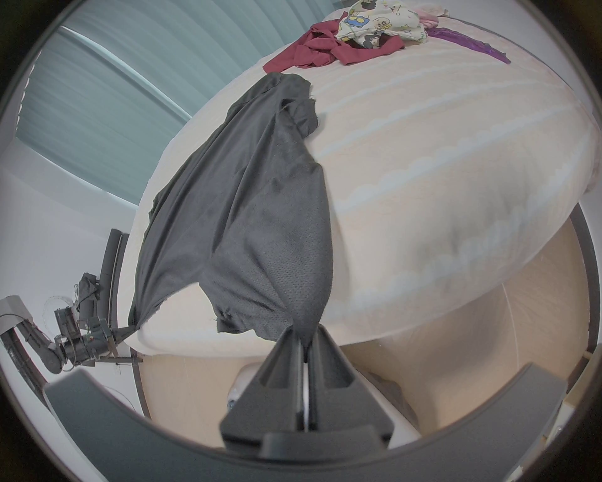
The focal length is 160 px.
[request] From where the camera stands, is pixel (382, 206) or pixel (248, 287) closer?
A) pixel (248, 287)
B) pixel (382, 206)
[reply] B
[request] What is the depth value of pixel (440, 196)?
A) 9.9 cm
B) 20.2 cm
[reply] A
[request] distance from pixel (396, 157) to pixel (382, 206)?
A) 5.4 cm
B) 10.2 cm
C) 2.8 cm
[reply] A
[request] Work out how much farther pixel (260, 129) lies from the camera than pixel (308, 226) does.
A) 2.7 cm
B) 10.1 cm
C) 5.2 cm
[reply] B
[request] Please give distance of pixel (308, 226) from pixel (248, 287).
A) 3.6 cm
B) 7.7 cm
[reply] B
